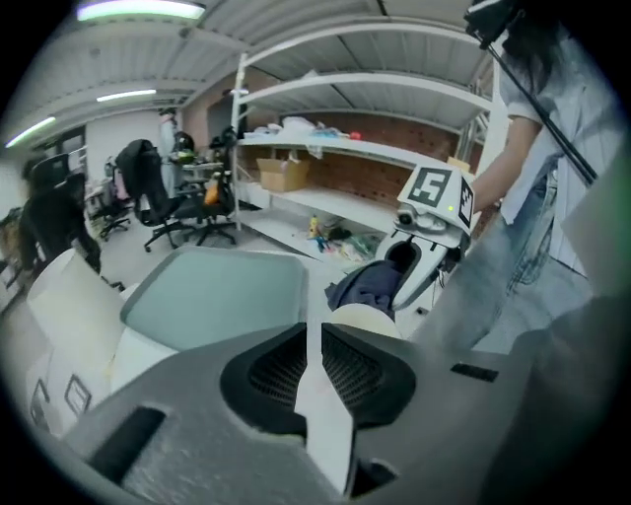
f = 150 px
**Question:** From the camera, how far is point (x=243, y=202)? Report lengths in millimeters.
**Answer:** ~2396 mm

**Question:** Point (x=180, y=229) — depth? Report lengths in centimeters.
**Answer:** ~145.8 cm

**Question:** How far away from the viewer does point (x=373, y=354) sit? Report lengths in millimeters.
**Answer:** ~60 mm

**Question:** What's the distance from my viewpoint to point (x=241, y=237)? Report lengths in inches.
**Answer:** ~63.7 in

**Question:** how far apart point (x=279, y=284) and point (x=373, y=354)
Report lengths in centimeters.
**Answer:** ~24.6 cm

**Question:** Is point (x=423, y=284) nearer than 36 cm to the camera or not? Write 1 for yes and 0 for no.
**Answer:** 1

